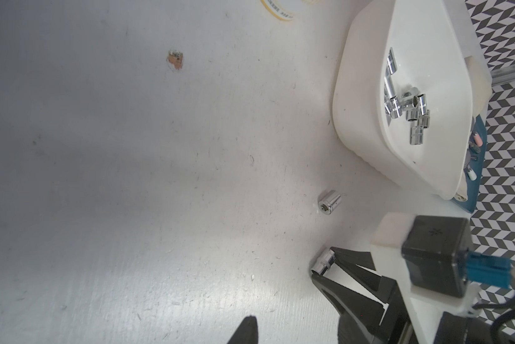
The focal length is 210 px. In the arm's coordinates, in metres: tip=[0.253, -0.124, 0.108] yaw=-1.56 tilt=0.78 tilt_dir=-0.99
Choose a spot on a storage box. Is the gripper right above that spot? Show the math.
Storage box: pixel (360, 97)
Spot straight below the gripper: (209, 258)
Gap right in the image ≈ 0.118 m
Gap up in the image ≈ 0.127 m
Image right, in the arm's axes = (cos(yaw), sin(yaw)) = (cos(-1.56), sin(-1.56)) = (0.011, -1.000)
Image up, in the arm's axes = (-sin(yaw), cos(yaw)) = (1.000, 0.011)
Move = gap right × image right + gap up × image up = 0.118 × (0.011, -1.000) + 0.127 × (1.000, 0.011) = (0.128, -0.117) m
Target = tip + move = (0.253, -0.124) + (0.128, -0.117) = (0.381, -0.241) m
Length of the move = √(0.128² + (-0.117)²) = 0.173 m
Lined up (within 0.02 m)? 0.173 ≥ 0.02, so no
